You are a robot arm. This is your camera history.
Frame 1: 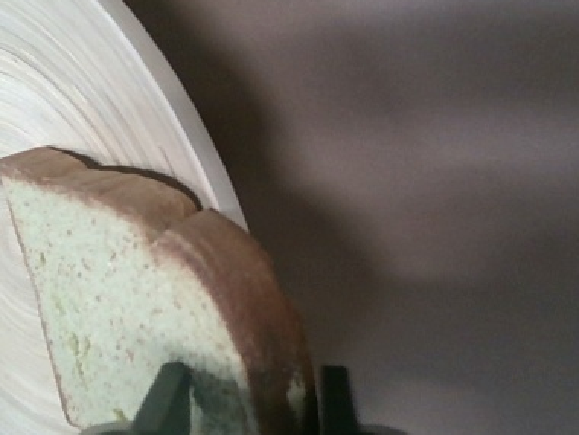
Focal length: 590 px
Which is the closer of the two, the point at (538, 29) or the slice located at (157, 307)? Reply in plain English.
Out of the point at (538, 29) and the slice located at (157, 307), closest to the camera is the point at (538, 29).

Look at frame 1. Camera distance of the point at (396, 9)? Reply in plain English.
Seen from the camera, the point at (396, 9) lies at a depth of 15.5 centimetres.

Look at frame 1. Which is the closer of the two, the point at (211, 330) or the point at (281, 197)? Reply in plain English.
Of the point at (211, 330) and the point at (281, 197), the one in front from the camera's view is the point at (211, 330).

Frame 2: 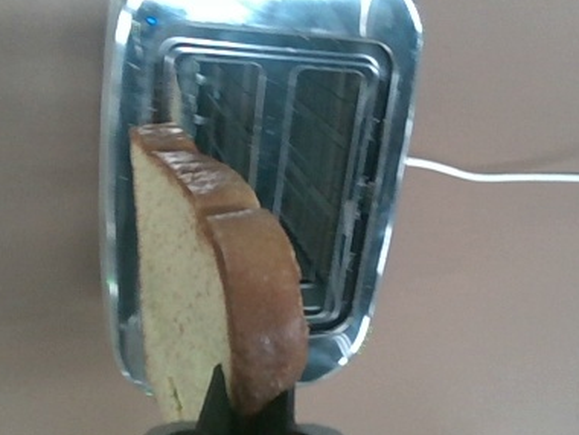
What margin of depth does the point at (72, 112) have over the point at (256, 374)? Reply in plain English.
From the camera, the point at (72, 112) is more distant than the point at (256, 374) by 29.4 centimetres.

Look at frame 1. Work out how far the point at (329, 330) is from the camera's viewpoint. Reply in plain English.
The depth of the point at (329, 330) is 20.6 centimetres.

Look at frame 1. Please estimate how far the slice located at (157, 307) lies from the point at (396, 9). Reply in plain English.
The distance of the slice located at (157, 307) from the point at (396, 9) is about 10.2 centimetres.

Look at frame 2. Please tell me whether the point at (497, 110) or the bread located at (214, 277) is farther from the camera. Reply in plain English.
Of the point at (497, 110) and the bread located at (214, 277), the one farther from the camera is the point at (497, 110).

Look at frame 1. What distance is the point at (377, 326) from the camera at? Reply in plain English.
The depth of the point at (377, 326) is 19.6 centimetres.

